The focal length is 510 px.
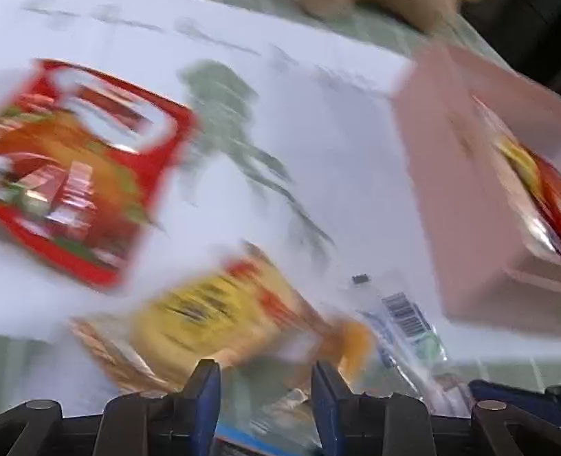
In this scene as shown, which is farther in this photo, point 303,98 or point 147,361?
point 303,98

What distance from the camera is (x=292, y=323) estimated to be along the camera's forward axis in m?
0.220

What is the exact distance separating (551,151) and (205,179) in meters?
0.344

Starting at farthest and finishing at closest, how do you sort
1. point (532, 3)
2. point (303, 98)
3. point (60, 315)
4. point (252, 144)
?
point (532, 3)
point (303, 98)
point (252, 144)
point (60, 315)

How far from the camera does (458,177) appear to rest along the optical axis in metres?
0.296

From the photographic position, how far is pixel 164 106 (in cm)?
27.9

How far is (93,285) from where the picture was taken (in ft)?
0.694

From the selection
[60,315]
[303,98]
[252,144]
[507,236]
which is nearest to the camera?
[60,315]

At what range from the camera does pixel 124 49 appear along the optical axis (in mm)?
312

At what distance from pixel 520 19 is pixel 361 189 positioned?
2220 millimetres

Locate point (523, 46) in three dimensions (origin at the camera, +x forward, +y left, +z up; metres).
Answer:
(2.037, -1.096, 0.823)

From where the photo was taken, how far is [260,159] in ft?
0.975

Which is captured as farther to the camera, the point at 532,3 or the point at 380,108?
the point at 532,3

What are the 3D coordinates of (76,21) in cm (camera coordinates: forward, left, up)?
(31.3, 13.8, 14.2)

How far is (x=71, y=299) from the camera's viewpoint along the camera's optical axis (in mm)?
204

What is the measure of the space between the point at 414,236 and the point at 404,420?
231 mm

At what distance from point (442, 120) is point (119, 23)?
0.750 ft

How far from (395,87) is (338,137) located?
0.087 metres

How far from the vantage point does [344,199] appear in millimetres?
305

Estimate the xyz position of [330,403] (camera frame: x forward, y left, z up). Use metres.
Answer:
(0.108, -0.011, -0.038)

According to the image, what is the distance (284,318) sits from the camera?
0.216 metres

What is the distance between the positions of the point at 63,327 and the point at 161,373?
0.052 meters
